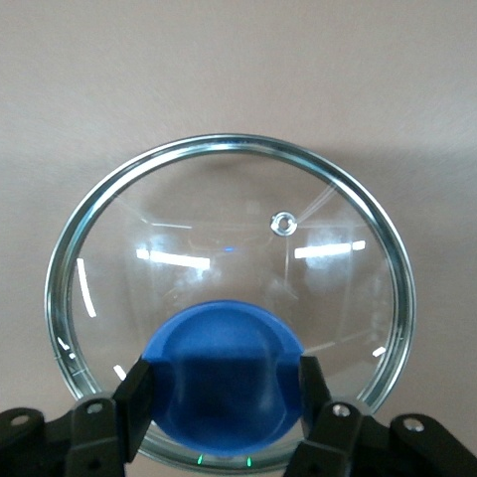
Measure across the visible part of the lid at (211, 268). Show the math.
Actual size ≈ 16.3 cm
Edge pixels: (50, 261), (412, 277)
Size in pixels = √((412 − 50)² + (277 − 261)²) = 362 px
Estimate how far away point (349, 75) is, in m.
0.22
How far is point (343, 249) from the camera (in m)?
0.22
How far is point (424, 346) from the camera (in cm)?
24.9
